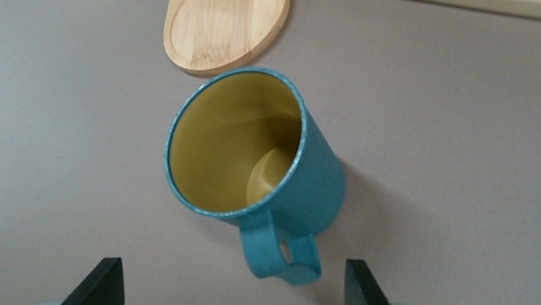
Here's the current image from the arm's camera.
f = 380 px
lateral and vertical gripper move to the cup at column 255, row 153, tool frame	Right by 0.8 centimetres and up by 4.2 centimetres.
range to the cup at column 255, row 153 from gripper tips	11.8 centimetres.
